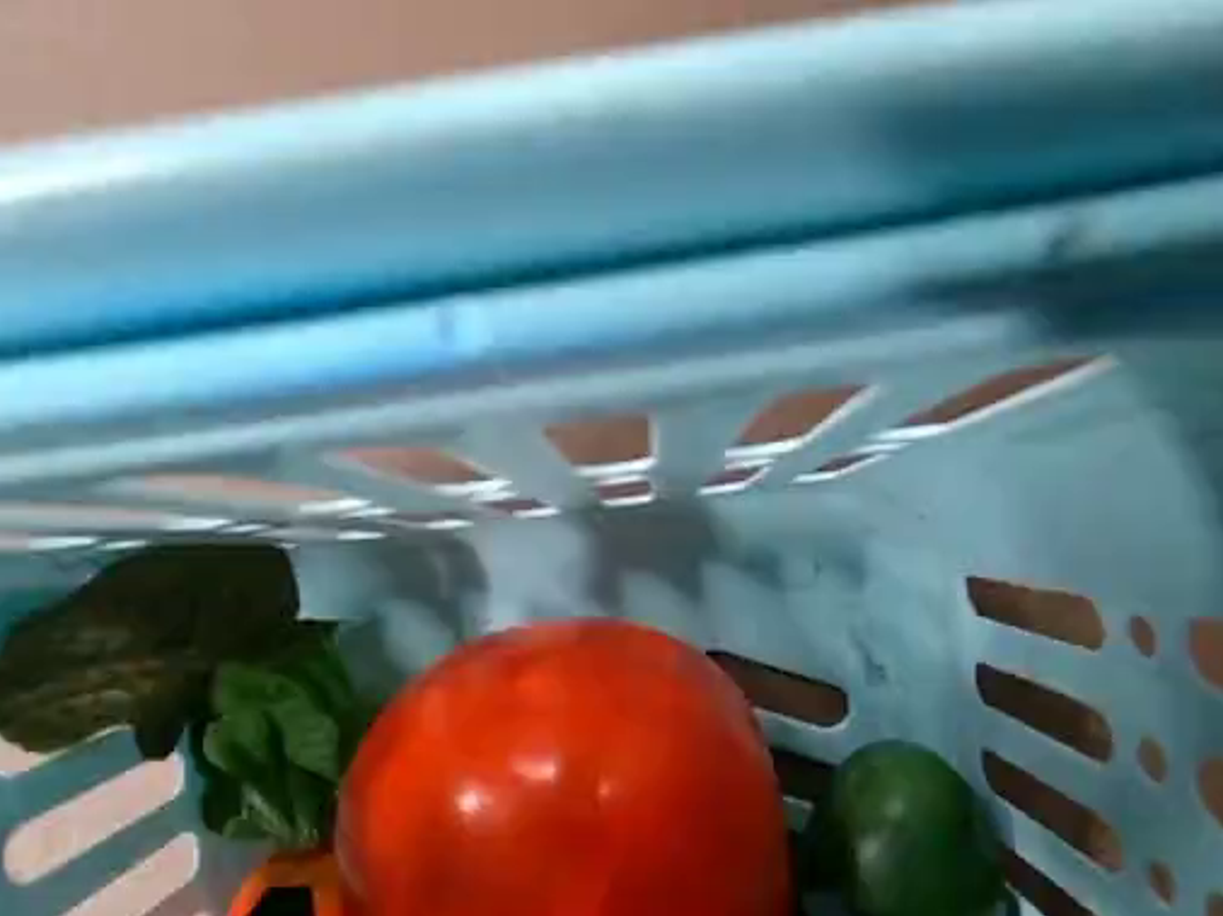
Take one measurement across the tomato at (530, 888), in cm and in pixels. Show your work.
Real span ≈ 6.3 cm
Edge pixels: (346, 888), (786, 888)
Span in the image = 786 - 346 = 440 px
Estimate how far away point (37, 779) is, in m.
0.147
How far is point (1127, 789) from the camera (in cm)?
12.9
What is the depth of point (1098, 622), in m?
0.130
